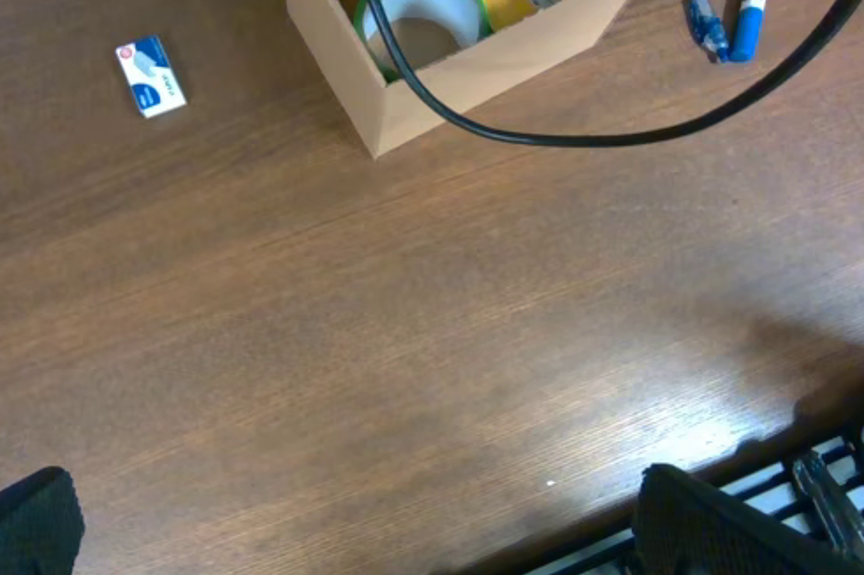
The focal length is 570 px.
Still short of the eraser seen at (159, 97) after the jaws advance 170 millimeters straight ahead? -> yes
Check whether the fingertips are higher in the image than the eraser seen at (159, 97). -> no
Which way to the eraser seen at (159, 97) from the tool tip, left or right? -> left
